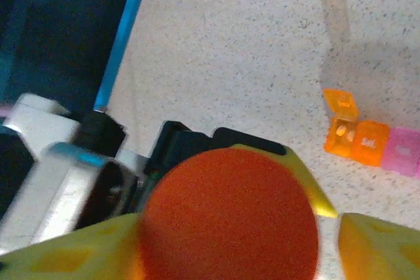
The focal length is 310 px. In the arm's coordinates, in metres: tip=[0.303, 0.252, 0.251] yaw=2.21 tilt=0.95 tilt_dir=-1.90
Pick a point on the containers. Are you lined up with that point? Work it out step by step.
Containers: at (393, 148)
Going straight down, the gripper lands at: (242, 229)
Offset right in the image ≈ 0.002 m
Offset up in the image ≈ 0.052 m
Image right, in the arm's axes = (cos(yaw), sin(yaw)) = (cos(2.21), sin(2.21)) = (-0.597, 0.803)
Image up, in the arm's axes = (-sin(yaw), cos(yaw)) = (-0.803, -0.597)
Move = offset right × image right + offset up × image up = 0.002 × (-0.597, 0.803) + 0.052 × (-0.803, -0.597) = (-0.043, -0.029) m
Target = tip + move = (0.303, 0.252) + (-0.043, -0.029) = (0.260, 0.223) m
Length of the move = √((-0.043)² + (-0.029)²) = 0.052 m
Lined up (within 0.02 m)? 0.052 ≥ 0.02, so no
